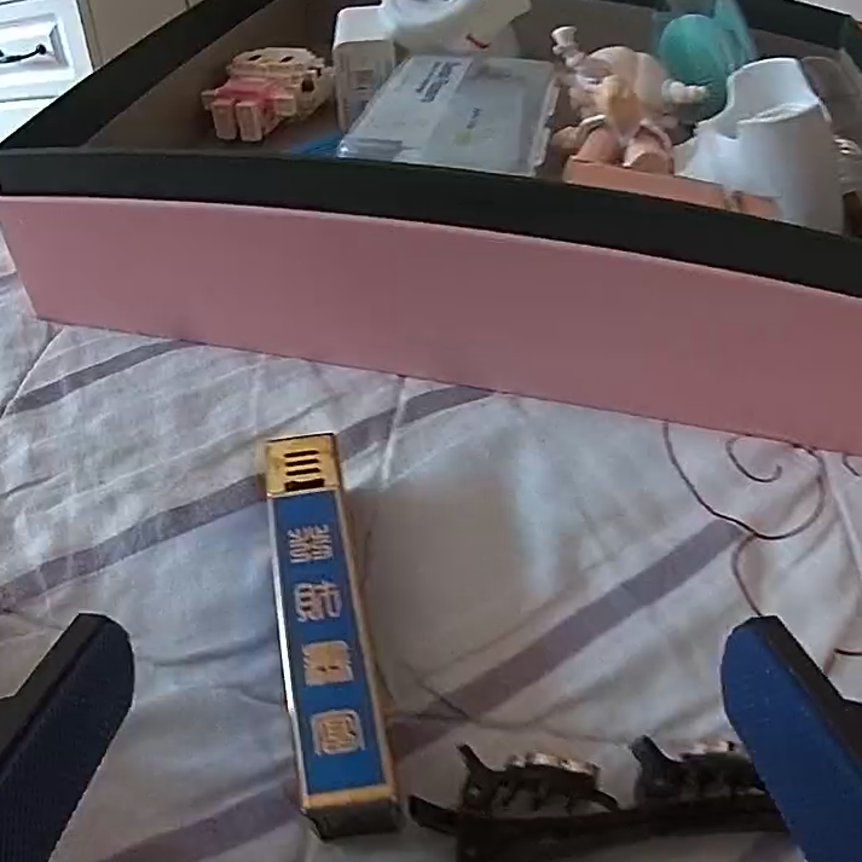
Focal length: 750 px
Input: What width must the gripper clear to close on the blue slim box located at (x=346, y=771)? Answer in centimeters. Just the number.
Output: 1.4
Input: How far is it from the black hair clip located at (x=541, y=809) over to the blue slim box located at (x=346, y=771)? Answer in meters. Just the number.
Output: 0.033
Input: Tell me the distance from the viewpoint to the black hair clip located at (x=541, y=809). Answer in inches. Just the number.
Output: 4.3
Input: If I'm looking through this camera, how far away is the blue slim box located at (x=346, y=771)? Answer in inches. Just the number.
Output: 4.1
